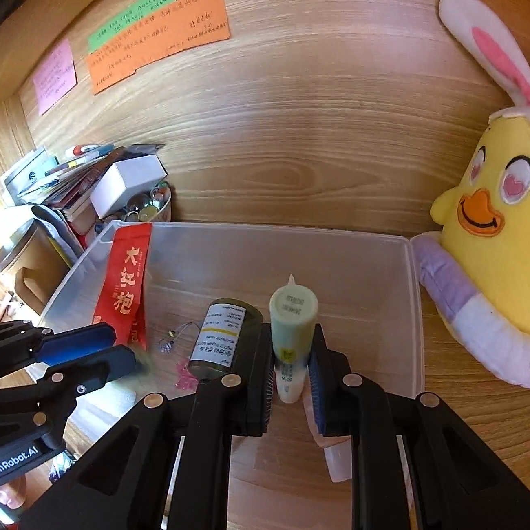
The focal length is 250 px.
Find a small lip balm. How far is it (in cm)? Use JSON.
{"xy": [293, 304], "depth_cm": 7.8}
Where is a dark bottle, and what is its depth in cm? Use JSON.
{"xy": [230, 332], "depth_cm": 14.9}
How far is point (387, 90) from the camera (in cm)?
15.7
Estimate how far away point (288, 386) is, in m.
0.122
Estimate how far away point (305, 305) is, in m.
0.078
